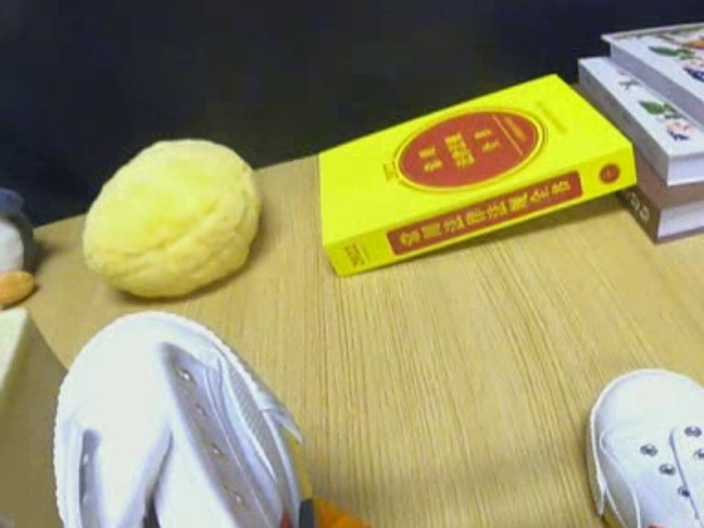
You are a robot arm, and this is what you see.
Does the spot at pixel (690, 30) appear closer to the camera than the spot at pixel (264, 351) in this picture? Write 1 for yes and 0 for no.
0
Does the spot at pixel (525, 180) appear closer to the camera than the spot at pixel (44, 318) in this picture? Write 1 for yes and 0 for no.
1
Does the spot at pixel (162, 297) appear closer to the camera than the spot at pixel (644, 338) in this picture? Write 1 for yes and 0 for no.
0
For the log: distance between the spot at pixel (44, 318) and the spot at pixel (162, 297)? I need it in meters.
0.140m.
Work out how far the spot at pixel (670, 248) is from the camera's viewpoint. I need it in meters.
0.430m.
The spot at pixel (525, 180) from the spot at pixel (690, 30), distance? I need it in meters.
0.383m.
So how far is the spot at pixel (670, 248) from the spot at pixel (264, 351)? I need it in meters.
0.329m.
